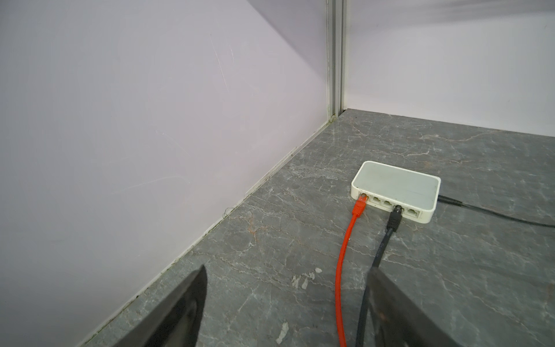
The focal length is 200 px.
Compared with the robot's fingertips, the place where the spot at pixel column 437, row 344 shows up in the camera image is lower.
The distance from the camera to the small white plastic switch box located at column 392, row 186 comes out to 27.8 centimeters.
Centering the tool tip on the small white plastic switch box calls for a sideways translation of 16.1 centimeters to the right.
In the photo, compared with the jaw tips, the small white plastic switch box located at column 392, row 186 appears higher.
